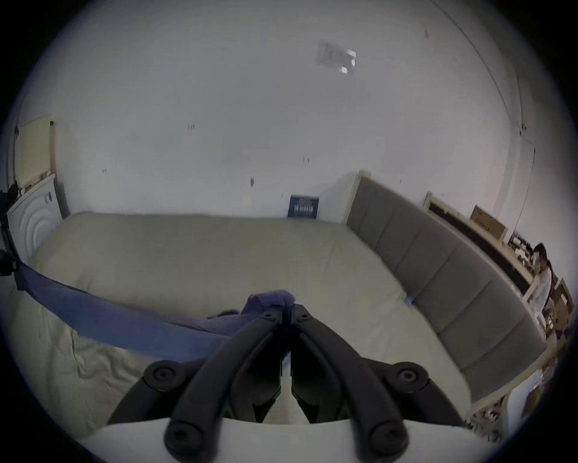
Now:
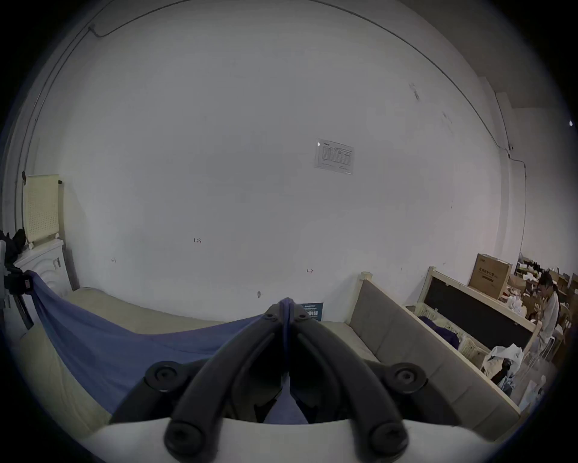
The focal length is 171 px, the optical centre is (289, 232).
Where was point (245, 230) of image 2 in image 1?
[242, 112]
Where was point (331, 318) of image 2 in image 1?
[328, 216]
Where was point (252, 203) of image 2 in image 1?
[250, 87]
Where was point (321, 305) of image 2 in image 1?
[317, 200]
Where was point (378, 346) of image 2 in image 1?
[378, 241]
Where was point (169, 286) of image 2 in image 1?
[159, 180]
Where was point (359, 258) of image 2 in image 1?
[358, 156]
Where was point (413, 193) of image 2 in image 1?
[415, 110]
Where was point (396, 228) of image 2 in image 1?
[396, 137]
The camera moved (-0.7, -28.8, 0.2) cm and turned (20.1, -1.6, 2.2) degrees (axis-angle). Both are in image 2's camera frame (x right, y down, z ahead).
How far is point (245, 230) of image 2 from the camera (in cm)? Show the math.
Same point in image 1: (242, 112)
Lens distortion: too large to triangulate
Depth ≈ 82.7 cm
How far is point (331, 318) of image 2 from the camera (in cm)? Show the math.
Same point in image 1: (328, 216)
Lens distortion: too large to triangulate
Depth ≈ 103.4 cm
